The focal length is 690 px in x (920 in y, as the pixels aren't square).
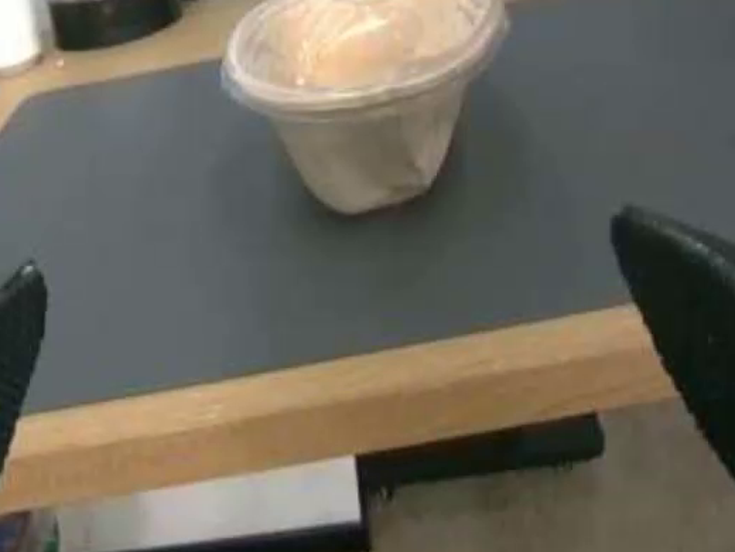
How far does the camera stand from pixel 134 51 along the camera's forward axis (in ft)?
2.22

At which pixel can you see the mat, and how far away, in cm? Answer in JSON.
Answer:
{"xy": [156, 245], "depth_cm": 36.4}

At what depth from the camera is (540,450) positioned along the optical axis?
1404 mm

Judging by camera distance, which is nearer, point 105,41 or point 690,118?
point 690,118

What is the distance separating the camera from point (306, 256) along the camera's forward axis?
13.46 inches

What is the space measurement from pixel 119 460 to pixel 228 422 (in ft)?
0.14

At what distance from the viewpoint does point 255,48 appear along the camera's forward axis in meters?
0.39

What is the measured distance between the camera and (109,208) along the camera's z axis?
0.40m

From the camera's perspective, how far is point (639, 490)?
4.523ft

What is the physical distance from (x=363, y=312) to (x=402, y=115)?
6.7 centimetres

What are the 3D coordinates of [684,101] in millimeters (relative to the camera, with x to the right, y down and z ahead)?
(182, -77, 425)

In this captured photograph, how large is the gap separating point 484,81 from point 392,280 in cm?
20.9

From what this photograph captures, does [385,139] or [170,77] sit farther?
[170,77]

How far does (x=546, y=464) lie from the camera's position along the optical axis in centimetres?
142.9

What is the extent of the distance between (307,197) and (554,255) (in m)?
0.14

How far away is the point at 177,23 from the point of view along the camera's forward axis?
746 millimetres

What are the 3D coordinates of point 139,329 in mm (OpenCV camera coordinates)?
(-104, 19, 308)

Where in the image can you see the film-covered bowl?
(363,82)

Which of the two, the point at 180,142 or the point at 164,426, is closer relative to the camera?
the point at 164,426
